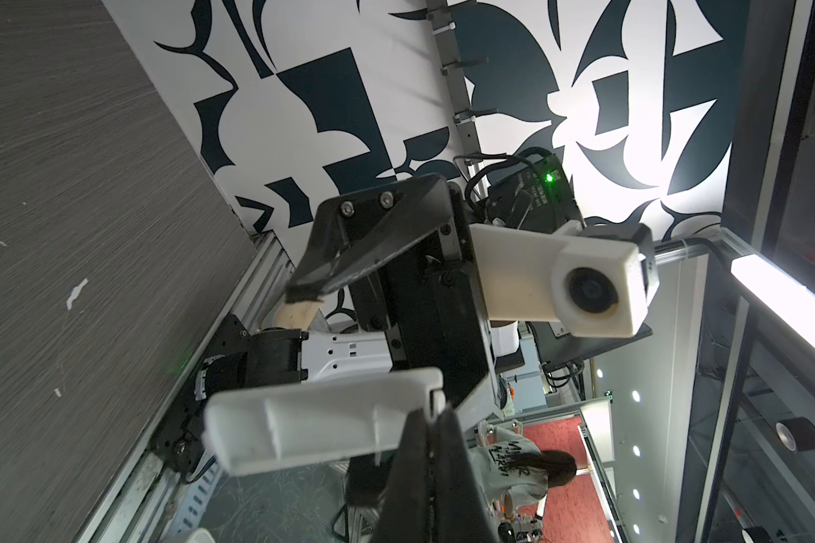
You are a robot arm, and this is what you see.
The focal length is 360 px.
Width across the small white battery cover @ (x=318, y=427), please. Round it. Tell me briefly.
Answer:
The real width of the small white battery cover @ (x=318, y=427) is roughly 2 cm.
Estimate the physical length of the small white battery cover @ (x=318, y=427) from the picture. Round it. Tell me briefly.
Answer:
The physical length of the small white battery cover @ (x=318, y=427) comes to roughly 6 cm.
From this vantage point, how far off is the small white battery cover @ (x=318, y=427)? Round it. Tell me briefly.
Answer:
The distance between the lens and the small white battery cover @ (x=318, y=427) is 9 cm.
